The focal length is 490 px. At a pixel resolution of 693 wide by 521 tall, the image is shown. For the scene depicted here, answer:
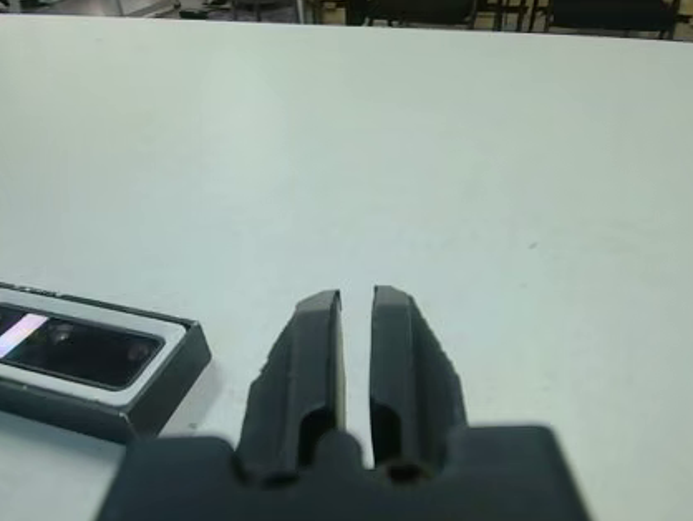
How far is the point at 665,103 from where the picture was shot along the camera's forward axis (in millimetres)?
422

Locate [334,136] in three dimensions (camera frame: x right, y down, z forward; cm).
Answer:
(-1.0, -9.5, 39.9)

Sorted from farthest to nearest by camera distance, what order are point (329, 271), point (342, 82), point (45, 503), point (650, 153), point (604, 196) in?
point (342, 82)
point (650, 153)
point (604, 196)
point (329, 271)
point (45, 503)

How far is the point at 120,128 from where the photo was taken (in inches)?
17.10

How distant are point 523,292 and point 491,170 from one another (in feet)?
0.424

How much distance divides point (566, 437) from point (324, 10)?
2.888 metres

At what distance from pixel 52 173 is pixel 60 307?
0.201 metres

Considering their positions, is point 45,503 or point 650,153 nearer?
point 45,503

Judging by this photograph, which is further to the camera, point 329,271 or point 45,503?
point 329,271

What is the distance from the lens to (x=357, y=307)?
231 millimetres

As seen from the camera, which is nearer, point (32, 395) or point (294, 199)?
point (32, 395)

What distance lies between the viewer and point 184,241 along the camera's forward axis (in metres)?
0.287

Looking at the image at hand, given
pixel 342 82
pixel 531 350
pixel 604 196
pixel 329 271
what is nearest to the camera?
pixel 531 350

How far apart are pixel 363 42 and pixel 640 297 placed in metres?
0.483

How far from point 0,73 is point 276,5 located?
2103 millimetres

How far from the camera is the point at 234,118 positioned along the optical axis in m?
0.441

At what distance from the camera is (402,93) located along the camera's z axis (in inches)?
18.45

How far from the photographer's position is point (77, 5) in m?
3.728

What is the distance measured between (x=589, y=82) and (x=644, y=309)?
0.321m

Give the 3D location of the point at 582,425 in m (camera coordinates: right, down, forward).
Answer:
(0.087, 0.060, 0.173)

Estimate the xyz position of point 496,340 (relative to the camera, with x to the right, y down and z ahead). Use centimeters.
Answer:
(6.5, 3.5, 21.0)

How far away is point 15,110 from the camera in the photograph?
483mm

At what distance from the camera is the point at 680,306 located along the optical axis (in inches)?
8.70
